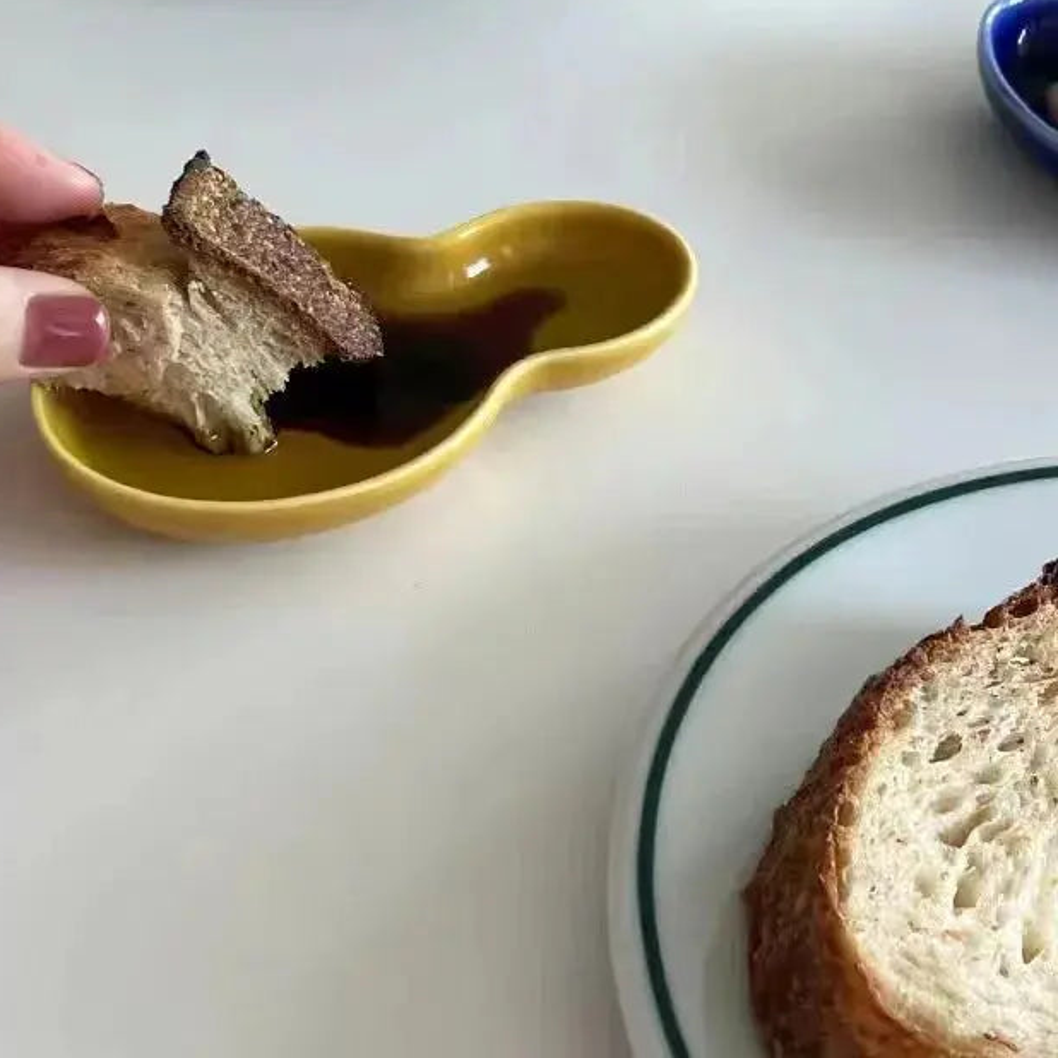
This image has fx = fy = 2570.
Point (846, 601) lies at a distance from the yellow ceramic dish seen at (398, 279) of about 11.8 centimeters.
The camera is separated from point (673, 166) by 57.0 centimeters.
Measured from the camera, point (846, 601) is 45.3 centimeters away.
